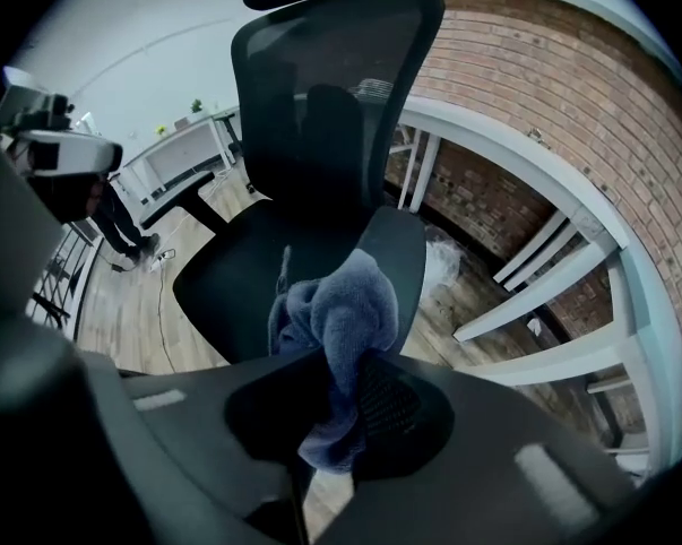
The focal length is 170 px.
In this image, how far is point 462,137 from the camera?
0.272m

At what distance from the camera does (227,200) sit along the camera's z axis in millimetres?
1399

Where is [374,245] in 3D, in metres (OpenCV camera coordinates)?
(0.037, -0.029, 0.185)

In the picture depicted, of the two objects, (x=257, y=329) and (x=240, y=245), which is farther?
(x=240, y=245)

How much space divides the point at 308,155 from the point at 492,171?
2.882ft

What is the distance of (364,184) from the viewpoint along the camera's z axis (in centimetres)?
34.8

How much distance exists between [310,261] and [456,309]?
30.98 inches

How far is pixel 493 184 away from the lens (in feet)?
2.033

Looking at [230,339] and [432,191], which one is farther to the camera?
[432,191]

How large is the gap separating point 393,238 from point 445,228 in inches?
43.12

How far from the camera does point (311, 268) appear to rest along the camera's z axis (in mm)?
389

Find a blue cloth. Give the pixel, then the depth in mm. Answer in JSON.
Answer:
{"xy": [348, 312], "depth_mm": 94}

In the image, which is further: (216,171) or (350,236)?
(216,171)

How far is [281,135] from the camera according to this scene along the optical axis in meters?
0.344

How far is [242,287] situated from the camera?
0.373 m

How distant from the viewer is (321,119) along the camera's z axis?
0.287 m

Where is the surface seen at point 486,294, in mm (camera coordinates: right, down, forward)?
(832, 132, 795)

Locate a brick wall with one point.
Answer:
(568, 103)

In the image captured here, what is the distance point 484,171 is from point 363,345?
40.93 inches
